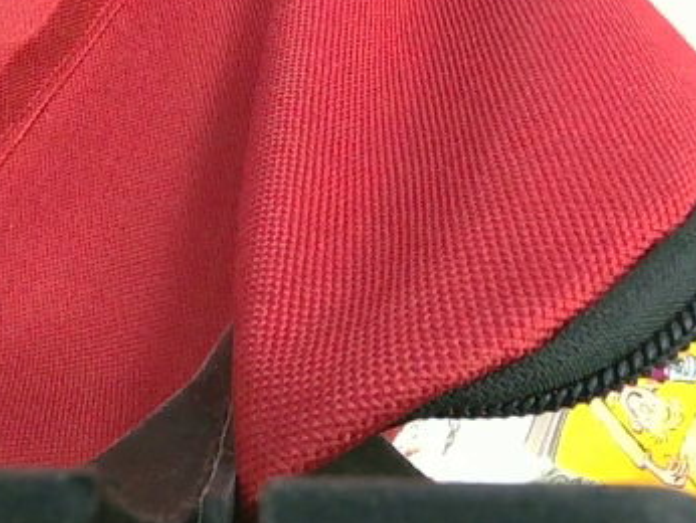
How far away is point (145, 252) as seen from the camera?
0.708 ft

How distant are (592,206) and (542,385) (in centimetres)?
2.6

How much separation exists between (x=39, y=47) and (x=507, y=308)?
0.652ft

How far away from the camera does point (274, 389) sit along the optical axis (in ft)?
0.33

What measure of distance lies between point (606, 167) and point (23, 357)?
0.547ft

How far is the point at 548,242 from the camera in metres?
0.11

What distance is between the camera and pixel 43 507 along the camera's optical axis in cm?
3.3

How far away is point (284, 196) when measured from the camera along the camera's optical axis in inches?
4.79

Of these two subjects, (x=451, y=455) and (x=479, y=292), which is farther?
(x=451, y=455)

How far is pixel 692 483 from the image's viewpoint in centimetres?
35.7

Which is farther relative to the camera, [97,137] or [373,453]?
[97,137]

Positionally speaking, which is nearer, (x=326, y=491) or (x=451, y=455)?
(x=326, y=491)

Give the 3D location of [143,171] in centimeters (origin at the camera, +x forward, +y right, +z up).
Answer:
(22.7, -6.0, 2.6)

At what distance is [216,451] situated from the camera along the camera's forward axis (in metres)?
0.09

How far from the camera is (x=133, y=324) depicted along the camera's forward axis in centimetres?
20.8

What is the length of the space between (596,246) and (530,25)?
49mm

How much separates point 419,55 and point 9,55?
157 millimetres

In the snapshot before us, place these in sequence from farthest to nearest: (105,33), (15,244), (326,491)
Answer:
(105,33)
(15,244)
(326,491)

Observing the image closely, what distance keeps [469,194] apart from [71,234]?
14.8cm

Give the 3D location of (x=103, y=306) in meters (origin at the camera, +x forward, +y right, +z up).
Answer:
(0.214, -0.067, -0.012)

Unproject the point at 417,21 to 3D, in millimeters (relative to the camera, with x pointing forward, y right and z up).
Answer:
(148, 13, 46)

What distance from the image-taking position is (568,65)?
0.13m

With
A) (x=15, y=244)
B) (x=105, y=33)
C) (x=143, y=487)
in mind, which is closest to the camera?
(x=143, y=487)
